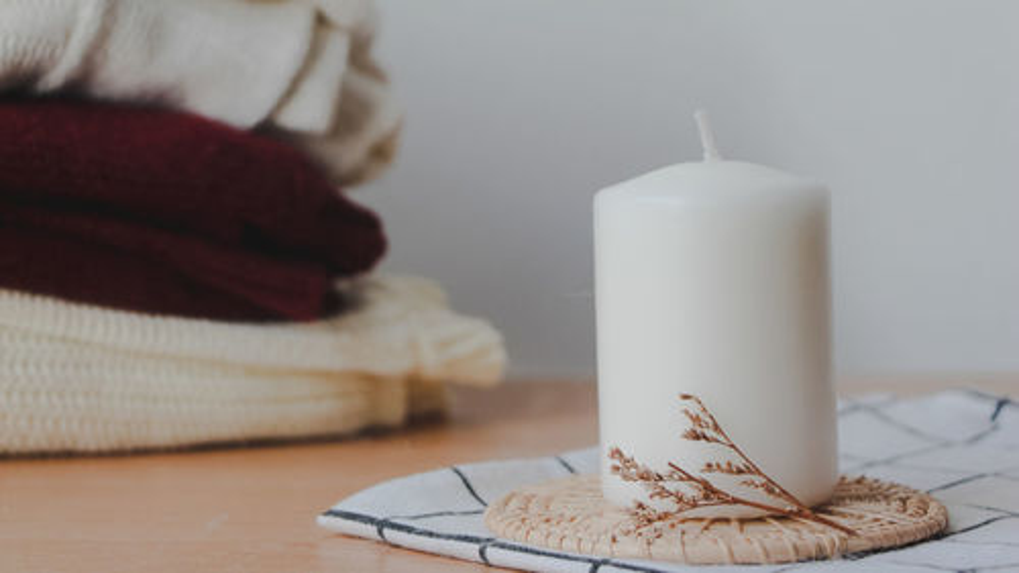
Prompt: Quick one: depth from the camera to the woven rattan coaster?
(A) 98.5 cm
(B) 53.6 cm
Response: (B) 53.6 cm

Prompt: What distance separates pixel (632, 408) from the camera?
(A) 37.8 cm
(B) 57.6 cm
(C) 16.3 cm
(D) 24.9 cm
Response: (B) 57.6 cm

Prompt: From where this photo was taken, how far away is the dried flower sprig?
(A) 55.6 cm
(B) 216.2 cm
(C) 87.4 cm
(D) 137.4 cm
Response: (A) 55.6 cm

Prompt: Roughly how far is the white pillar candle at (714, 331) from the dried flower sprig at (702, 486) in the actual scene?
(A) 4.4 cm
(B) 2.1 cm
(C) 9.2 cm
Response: (A) 4.4 cm

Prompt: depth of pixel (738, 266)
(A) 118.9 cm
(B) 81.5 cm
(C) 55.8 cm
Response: (C) 55.8 cm

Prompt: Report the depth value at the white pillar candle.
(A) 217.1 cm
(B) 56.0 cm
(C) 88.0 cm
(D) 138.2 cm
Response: (B) 56.0 cm

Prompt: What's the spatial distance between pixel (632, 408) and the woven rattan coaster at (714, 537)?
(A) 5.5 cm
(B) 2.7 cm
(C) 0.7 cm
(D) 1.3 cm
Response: (A) 5.5 cm

